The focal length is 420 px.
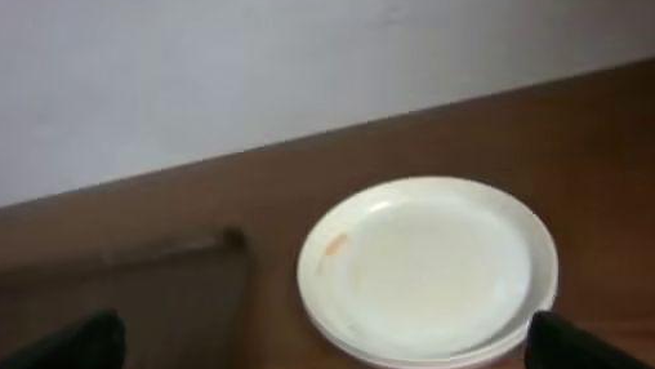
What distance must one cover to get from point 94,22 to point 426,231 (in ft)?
1.605

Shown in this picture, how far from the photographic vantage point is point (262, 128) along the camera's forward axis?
2.030 feet

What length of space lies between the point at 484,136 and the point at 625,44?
0.917ft

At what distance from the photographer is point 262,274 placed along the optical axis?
381mm

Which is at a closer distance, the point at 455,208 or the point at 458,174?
the point at 455,208

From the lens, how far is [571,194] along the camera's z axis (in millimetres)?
384

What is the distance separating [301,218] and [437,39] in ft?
1.049

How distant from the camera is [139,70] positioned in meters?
0.564

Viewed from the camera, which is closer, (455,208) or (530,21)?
(455,208)

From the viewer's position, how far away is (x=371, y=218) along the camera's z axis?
390 mm

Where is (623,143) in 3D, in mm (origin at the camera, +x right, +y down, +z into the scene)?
(306, -42, 432)

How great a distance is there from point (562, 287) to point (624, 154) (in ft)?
0.665

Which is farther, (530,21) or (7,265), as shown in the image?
(530,21)

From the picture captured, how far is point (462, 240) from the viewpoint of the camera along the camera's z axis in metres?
0.353

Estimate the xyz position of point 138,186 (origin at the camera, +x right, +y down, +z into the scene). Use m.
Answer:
(-0.278, 0.003, 0.610)

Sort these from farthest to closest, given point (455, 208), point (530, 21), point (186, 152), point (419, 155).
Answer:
point (186, 152)
point (530, 21)
point (419, 155)
point (455, 208)

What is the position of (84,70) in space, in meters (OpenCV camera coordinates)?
(-0.332, -0.156, 0.560)

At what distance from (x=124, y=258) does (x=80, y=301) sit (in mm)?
60

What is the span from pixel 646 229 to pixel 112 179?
0.668m

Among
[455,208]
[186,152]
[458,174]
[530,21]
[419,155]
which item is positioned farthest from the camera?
[186,152]

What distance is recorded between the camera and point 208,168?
61.0 centimetres

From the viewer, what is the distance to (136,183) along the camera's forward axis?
0.620 meters

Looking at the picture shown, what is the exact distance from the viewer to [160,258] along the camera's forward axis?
1.428 feet
